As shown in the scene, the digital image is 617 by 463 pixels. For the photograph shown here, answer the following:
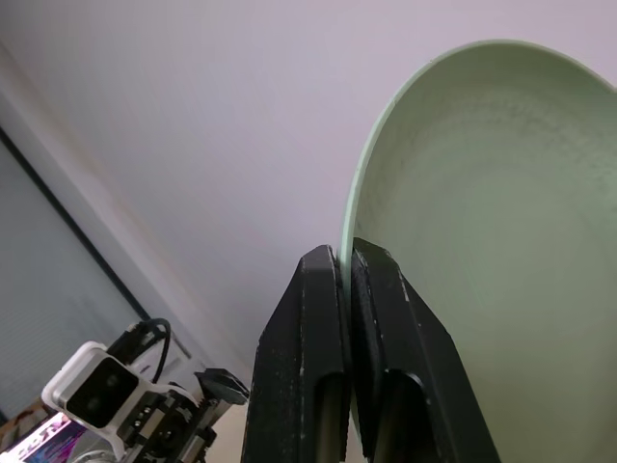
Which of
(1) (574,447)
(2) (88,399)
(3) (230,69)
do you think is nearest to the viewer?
(1) (574,447)

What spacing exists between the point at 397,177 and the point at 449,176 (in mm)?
27

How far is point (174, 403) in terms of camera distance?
286 mm

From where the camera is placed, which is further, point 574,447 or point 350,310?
point 574,447

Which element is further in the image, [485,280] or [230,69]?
[230,69]

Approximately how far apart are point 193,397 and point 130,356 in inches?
2.77

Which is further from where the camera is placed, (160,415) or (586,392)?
(160,415)

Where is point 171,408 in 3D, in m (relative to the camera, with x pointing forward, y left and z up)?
(0.281, 0.098, -0.131)

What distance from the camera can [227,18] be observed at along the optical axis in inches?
30.19

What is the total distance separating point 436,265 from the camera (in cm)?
13.1

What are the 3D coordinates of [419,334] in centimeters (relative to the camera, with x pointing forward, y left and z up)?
(6.5, -2.0, -1.7)

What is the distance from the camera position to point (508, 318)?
0.136 metres

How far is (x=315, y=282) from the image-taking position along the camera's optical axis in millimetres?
73

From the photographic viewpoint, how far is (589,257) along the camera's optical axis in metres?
0.161

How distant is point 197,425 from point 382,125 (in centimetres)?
27.3

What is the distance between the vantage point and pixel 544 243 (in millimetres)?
154

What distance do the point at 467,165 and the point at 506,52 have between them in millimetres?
40

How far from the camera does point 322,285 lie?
0.237ft

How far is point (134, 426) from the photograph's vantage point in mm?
268

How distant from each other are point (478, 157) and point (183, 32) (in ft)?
2.871

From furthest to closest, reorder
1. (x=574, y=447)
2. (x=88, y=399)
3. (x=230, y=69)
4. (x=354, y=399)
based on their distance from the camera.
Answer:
(x=230, y=69) > (x=88, y=399) > (x=574, y=447) > (x=354, y=399)

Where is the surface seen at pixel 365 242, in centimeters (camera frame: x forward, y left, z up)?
(8.6, -1.4, -0.2)

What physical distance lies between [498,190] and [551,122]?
41 mm
